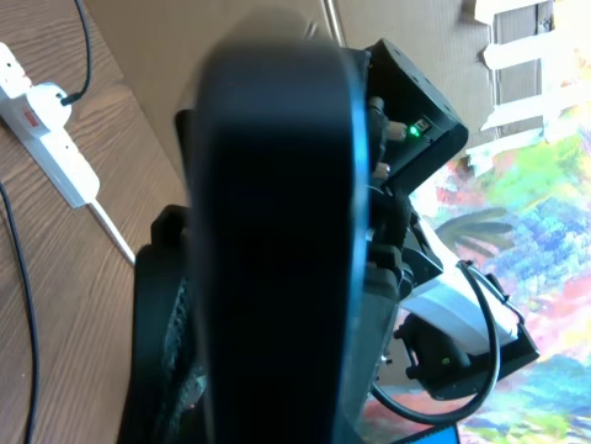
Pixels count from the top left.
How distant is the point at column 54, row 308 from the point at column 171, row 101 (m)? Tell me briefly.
Around 0.546 metres, point to point.
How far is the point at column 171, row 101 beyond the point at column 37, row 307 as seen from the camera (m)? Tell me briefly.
Roughly 0.441 metres farther from the camera.
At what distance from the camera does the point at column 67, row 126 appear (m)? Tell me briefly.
Its depth is about 0.555 metres.
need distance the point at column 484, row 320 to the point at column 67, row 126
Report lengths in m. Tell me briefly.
Close to 0.577 metres.
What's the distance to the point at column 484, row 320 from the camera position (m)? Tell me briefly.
It's 0.366 metres away.
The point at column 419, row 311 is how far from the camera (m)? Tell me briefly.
About 0.330 metres from the camera.
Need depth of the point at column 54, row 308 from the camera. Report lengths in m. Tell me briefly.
0.427 metres or so.
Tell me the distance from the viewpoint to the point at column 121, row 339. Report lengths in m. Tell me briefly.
Maybe 0.526 metres.
